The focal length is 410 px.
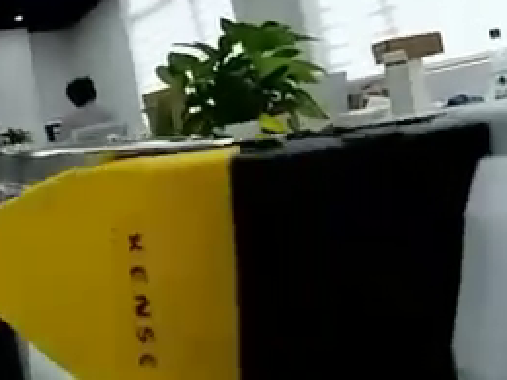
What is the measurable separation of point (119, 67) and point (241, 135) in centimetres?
405.0

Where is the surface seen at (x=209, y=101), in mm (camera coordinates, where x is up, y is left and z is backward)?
(193, 95, -887)

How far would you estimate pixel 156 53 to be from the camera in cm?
381.5

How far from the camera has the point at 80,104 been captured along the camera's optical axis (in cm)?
269.6

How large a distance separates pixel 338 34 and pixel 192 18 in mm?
1507

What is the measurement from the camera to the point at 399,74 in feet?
3.09

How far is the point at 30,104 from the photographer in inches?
177.79

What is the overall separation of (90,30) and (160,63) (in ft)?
5.48

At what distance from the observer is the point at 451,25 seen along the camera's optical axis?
1.92 m

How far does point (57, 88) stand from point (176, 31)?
229.6 centimetres

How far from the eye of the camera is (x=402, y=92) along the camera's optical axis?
0.95 meters

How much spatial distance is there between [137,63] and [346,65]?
8.432 feet

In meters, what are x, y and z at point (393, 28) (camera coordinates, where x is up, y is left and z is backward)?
(0.866, -0.859, -2.158)

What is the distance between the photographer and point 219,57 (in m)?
0.89

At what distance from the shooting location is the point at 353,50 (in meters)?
2.38

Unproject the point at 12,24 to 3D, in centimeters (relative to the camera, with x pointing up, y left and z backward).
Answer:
(215.2, 309.6, -435.2)

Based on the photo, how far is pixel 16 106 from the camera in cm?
436.9
